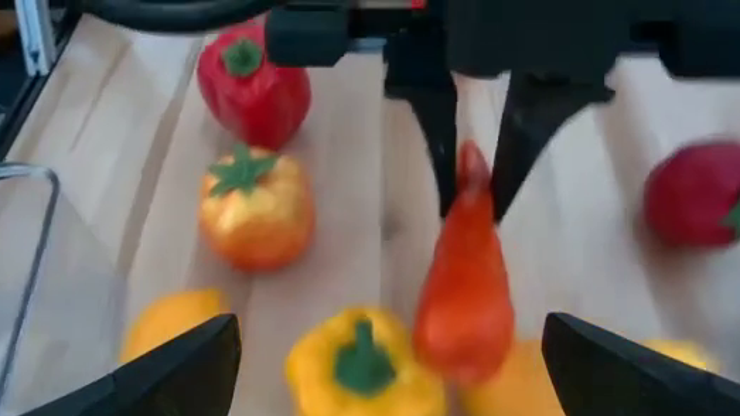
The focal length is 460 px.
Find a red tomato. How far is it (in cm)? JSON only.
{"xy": [716, 195], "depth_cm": 26.4}
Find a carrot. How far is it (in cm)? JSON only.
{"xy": [464, 313], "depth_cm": 17.1}
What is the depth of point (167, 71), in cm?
43.8
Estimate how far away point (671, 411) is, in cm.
6.9
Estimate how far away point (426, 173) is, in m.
0.36
